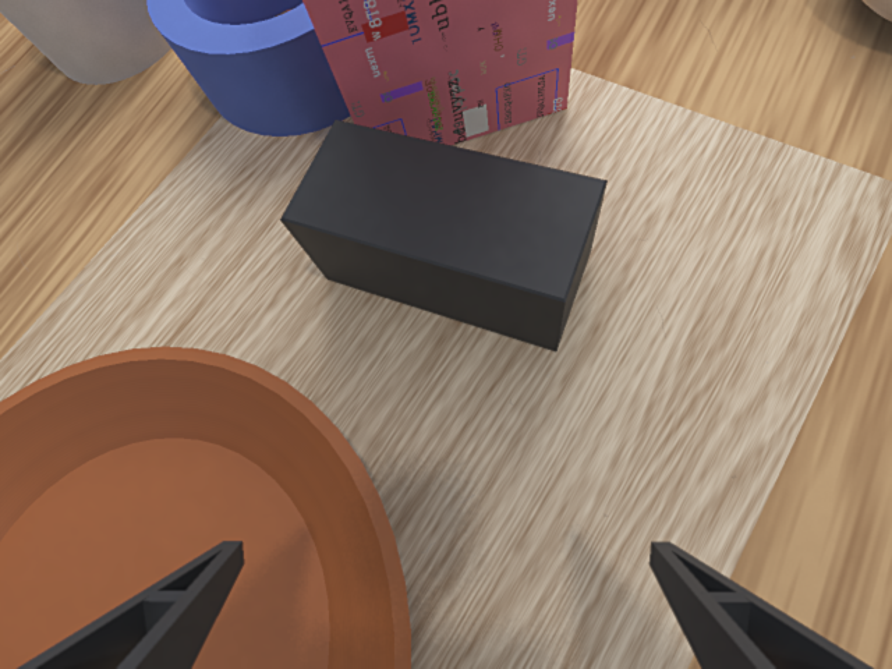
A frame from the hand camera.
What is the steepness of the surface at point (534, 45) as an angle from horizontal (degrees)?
about 90°
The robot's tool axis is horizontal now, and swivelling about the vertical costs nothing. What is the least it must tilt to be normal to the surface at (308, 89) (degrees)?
about 0°
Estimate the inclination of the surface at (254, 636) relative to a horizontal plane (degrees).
about 0°
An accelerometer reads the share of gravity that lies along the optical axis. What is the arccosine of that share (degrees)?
about 22°
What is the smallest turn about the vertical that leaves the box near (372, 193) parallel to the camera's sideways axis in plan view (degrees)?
about 22°
